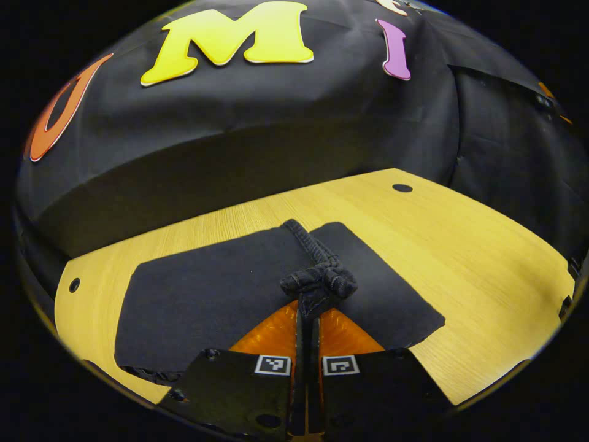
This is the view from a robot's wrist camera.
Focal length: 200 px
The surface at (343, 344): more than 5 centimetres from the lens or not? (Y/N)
Y
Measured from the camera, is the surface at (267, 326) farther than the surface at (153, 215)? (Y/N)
N
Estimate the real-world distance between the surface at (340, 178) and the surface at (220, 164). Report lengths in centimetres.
29.7 centimetres
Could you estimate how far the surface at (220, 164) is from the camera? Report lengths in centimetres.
37.2 centimetres
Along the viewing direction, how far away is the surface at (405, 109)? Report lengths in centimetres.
39.3 centimetres
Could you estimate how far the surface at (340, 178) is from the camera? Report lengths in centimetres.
48.8 centimetres
